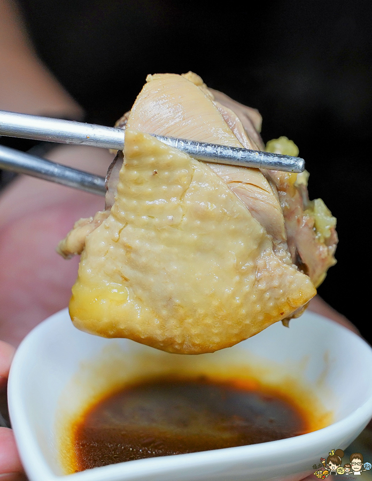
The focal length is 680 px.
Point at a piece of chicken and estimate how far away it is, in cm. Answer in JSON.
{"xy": [185, 233], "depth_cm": 14.6}
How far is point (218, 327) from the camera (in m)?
0.15
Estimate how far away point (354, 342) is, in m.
0.18
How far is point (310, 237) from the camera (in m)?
0.17
